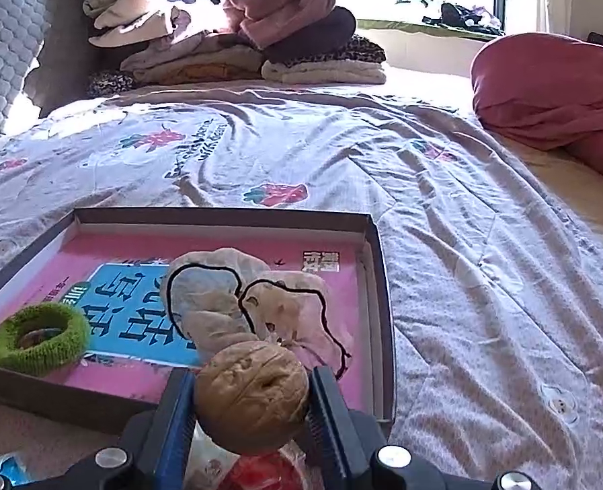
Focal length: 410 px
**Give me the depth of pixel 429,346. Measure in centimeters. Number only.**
26.1

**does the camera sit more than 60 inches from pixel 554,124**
no

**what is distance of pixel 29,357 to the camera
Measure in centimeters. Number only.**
20.1

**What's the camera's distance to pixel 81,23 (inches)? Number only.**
45.8

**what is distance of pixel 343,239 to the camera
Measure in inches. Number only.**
14.7

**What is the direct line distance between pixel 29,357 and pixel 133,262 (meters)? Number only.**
0.155

